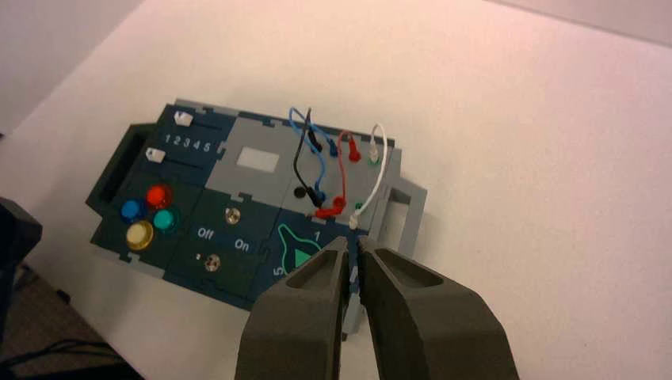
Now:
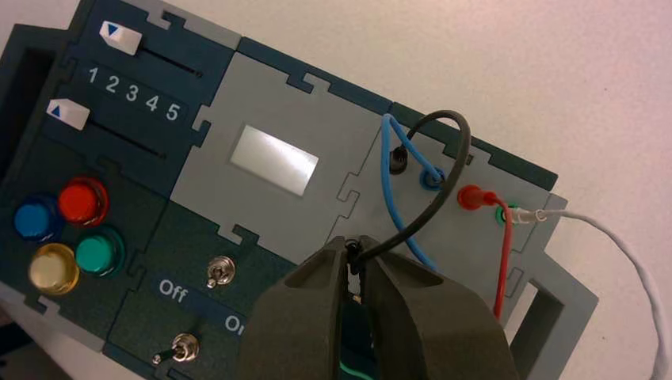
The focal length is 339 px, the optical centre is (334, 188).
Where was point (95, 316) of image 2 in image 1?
[160, 257]
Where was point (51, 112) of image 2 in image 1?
[147, 154]
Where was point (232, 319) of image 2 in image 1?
[239, 241]
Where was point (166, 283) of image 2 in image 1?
[202, 230]
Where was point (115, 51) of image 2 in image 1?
[179, 126]
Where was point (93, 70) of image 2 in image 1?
[168, 136]
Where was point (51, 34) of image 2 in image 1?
[148, 125]
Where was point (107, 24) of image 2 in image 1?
[178, 112]
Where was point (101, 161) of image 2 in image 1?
[169, 176]
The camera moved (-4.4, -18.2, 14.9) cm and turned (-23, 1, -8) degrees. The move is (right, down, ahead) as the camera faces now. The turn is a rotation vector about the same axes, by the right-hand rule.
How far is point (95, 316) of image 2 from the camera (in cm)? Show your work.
In image 1: (160, 257)
Lens distortion: small
With the camera's turn undone = (160, 257) rotated by (23, -1, 8) degrees = (151, 93)
Disparity in y = 93 − 316 = -223 px
Pixels from centre = 93 − 188 = -95 px
Depth = (focal length × move down − pixels from centre × move ahead) / disparity = (339 × (-18.2) − (-95) × 14.9) / (-223) = (-6169.8 − (-1415.5)) / (-223) = -4754.3 / (-223) = 21.3 cm
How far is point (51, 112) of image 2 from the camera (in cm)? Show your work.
In image 1: (147, 154)
Lens distortion: small
With the camera's turn undone = (147, 154) rotated by (23, -1, 8) degrees = (128, -31)
Disparity in y = -31 − 112 = -143 px
Pixels from centre = -31 − 188 = -219 px
Depth = (focal length × move down − pixels from centre × move ahead) / disparity = (339 × (-18.2) − (-219) × 14.9) / (-143) = (-6169.8 − (-3263.1)) / (-143) = -2906.7 / (-143) = 20.3 cm
